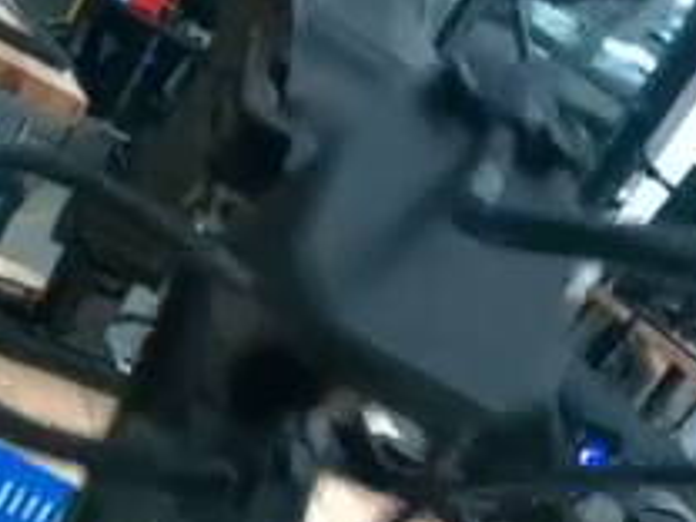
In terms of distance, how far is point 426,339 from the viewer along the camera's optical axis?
19.8 cm

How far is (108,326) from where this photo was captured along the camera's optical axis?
77.5 centimetres

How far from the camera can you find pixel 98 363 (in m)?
0.77

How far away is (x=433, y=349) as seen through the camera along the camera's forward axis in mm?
198

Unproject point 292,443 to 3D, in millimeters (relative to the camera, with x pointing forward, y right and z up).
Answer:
(233, -12, -40)

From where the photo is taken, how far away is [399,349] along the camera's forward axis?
19.5cm

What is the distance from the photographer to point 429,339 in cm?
19.8

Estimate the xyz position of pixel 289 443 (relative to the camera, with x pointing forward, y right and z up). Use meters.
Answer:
(0.234, -0.013, -0.040)

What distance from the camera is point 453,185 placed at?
0.21m

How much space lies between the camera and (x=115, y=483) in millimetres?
253

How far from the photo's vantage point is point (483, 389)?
0.20 metres

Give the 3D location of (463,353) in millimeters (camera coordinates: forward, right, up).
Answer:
(200, 21, -17)
